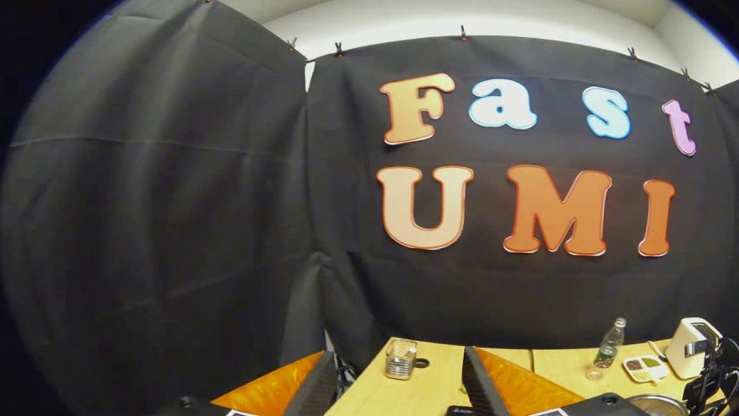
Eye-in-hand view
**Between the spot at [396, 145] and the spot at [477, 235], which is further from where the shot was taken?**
the spot at [396, 145]

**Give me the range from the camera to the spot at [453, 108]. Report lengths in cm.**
81.6 cm

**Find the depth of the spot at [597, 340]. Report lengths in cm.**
57.5 cm

